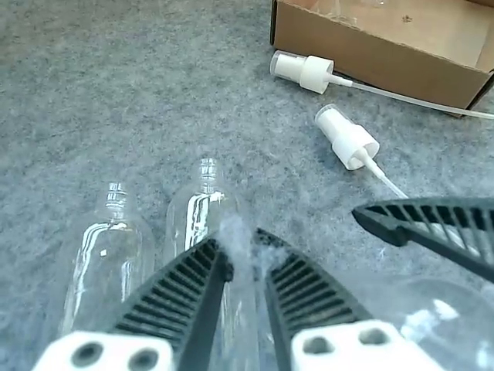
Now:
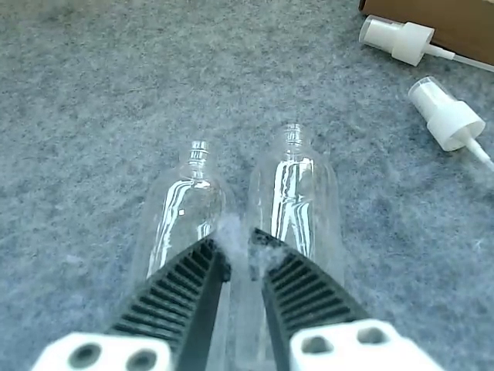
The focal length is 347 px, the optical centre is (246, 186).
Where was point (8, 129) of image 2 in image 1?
out of view
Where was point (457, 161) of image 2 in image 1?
[360, 178]
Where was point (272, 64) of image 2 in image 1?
[192, 100]
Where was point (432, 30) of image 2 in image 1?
[331, 62]
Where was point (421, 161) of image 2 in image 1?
[330, 181]
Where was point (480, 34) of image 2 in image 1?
[374, 62]
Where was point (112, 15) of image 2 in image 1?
[33, 61]
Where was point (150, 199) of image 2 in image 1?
[73, 242]
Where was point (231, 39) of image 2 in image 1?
[153, 78]
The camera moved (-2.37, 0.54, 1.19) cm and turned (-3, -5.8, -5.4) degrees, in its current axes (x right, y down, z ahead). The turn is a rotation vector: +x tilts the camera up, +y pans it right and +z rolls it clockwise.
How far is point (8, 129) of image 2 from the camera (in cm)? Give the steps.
Match in image 1: out of view, so can't triangulate
Depth ≈ 20.9 cm
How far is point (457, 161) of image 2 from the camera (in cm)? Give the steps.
Match in image 1: (360, 178)
Lens distortion: small
Without the rotation = (360, 178) rotated by (3, 5.8, 5.4) degrees = (402, 172)
Shift in x = 402 - 457 = -55 px
Pixels from centre = 402 - 246 = 156 px
Depth = (focal length * move right - pixels from centre * move ahead) / shift = (347 * (-2.37) - 156 * 1.19) / (-55) = (-822.39 - 185.64) / (-55) = -1008.03 / (-55) = 18.3 cm
